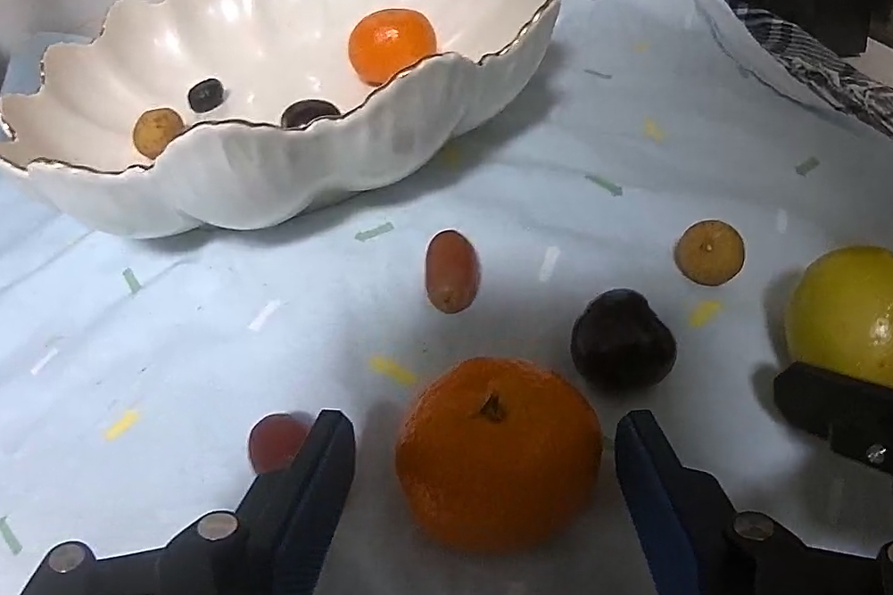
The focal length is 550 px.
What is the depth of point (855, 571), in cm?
6.1
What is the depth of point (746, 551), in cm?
6.7
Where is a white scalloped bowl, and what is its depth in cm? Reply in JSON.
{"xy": [346, 138], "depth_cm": 15.2}
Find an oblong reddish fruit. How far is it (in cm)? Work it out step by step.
Location: (453, 270)
Opposite edges: (424, 272), (481, 272)
Apparent size = 481 − 424 = 57 px
Physical size ≈ 1.8 cm
Depth = focal length × physical size / apparent size = 550 × 1.8 / 57 = 17.4 cm
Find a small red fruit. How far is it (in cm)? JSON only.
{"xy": [276, 440], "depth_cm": 13.1}
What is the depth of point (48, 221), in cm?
21.7
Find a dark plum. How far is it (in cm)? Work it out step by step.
Location: (623, 338)
Opposite edges: (587, 304), (651, 387)
Apparent size = √((651 − 587)² + (387 − 304)²) = 105 px
Physical size ≈ 2.9 cm
Depth = focal length × physical size / apparent size = 550 × 2.9 / 105 = 15.2 cm
